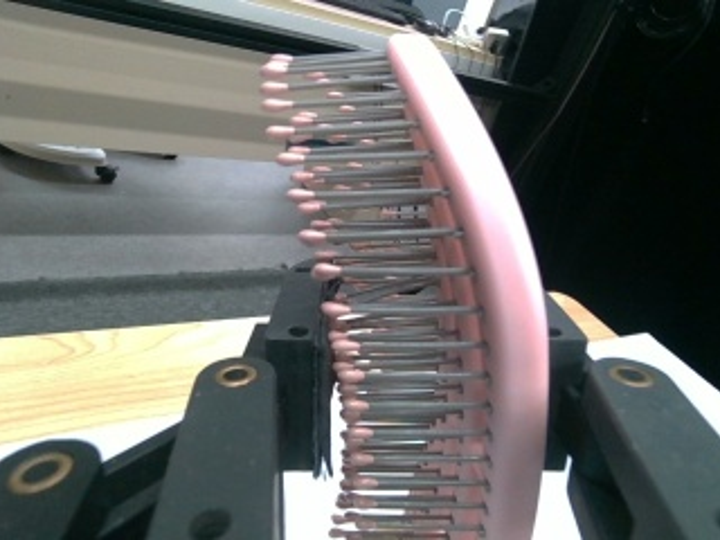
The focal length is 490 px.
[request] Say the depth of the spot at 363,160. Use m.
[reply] Around 0.087 m
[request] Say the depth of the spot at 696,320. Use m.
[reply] Around 1.175 m
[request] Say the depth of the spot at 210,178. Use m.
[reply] Around 1.911 m
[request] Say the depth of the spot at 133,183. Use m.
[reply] Around 1.720 m
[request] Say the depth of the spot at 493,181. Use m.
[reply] Around 0.074 m
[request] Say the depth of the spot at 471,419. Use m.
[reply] Around 0.079 m
